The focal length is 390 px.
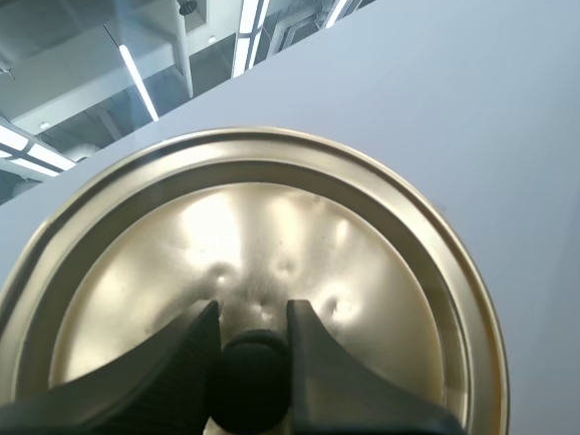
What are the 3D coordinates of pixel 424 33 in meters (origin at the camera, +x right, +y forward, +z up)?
(0.085, 0.245, 0.117)

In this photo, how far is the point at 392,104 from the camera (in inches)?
9.43

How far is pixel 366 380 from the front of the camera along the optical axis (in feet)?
0.24

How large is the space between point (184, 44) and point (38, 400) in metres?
0.41

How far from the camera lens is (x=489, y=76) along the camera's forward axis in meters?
0.26

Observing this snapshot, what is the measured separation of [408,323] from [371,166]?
0.06m

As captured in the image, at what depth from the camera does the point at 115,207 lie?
140 millimetres

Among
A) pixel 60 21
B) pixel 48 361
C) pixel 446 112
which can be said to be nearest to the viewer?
pixel 48 361

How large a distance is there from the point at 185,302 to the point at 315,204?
0.196 feet

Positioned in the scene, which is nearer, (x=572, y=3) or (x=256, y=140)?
(x=256, y=140)

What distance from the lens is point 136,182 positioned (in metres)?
0.14

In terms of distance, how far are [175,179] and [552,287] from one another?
10.54 inches

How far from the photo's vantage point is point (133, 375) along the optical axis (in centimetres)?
7.4

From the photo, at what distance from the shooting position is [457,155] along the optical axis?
0.823 feet

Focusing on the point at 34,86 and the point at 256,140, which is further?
the point at 34,86

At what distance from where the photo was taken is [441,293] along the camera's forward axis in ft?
0.46

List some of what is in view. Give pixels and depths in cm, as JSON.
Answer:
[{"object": "golden lid", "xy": [308, 230], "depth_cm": 14.8}]

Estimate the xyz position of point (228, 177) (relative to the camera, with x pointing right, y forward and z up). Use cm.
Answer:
(-2.3, 14.8, 1.5)
